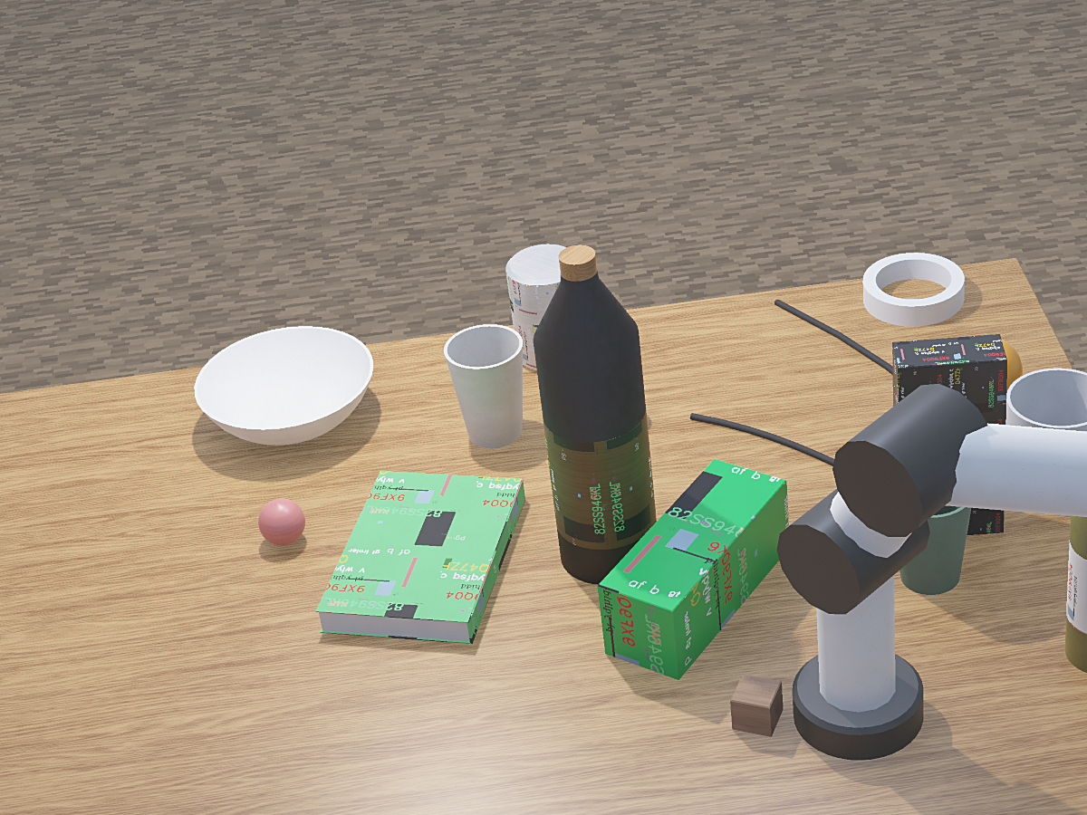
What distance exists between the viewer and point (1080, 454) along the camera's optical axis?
1531 mm

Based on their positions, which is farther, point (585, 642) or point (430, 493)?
point (430, 493)

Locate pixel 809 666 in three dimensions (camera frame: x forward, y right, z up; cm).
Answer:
(175.5, 21.2, -20.7)

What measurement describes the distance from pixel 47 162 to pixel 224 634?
2.917 meters

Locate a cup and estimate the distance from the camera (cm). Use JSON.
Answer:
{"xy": [488, 382], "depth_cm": 204.5}

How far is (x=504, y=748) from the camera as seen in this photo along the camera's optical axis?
1.765 m

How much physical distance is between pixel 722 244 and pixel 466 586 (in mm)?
2275

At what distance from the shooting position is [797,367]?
215.9 cm

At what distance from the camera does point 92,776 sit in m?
1.787

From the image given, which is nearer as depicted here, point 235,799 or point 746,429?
point 235,799

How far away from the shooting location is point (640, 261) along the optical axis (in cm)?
407.0

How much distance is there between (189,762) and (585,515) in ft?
1.276

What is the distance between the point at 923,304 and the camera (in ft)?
7.160

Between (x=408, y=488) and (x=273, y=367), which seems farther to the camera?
(x=273, y=367)

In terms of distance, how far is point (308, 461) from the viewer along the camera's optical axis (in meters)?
2.114

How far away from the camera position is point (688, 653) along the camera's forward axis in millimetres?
1811

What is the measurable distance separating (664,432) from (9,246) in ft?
8.452

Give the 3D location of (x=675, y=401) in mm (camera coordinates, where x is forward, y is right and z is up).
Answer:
(2132, 128, 6)

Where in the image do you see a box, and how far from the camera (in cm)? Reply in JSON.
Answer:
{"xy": [693, 569], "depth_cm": 180.5}
